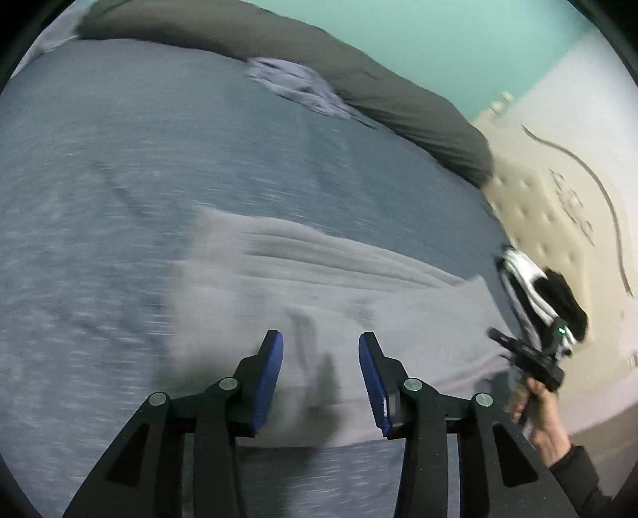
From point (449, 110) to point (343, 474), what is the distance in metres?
1.191

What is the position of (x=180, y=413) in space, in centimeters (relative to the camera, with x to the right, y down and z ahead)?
(-4.7, 4.8, 6.1)

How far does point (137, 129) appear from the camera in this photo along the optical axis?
0.711 feet

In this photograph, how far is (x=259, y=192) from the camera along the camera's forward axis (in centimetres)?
28.1

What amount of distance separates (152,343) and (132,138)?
0.841 feet

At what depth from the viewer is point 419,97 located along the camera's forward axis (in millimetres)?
710

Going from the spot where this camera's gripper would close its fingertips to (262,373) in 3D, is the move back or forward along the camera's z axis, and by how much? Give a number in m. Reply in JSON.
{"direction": "back", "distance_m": 0.047}

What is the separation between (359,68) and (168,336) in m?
0.891

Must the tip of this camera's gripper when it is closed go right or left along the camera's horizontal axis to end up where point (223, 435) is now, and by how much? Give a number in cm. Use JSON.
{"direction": "left", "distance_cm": 2.6}

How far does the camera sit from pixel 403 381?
79mm

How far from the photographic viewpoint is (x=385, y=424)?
6.5 centimetres

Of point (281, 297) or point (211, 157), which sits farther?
point (211, 157)

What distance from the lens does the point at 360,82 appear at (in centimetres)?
61.7

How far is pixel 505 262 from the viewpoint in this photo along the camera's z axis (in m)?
0.606

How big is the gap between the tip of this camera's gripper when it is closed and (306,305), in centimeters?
7.9

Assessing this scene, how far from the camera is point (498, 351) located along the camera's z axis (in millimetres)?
328

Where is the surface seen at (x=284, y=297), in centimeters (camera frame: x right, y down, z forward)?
(-3.0, 2.3, 20.3)

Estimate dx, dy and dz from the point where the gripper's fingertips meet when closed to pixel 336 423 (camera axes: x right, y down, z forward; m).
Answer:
(0.014, 0.090, 0.039)

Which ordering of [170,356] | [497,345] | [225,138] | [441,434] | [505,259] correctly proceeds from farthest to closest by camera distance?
[505,259]
[497,345]
[225,138]
[170,356]
[441,434]

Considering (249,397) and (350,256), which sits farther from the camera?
(350,256)

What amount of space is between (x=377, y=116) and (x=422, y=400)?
0.856 meters

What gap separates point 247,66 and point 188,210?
1.851 feet

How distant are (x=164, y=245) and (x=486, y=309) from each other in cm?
50.2

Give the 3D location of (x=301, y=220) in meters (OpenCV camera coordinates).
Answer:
(-0.023, -0.060, 0.293)

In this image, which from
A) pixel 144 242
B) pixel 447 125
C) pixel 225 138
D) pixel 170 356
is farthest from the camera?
pixel 447 125

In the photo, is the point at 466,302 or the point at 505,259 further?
the point at 505,259

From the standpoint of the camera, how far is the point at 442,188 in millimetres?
721
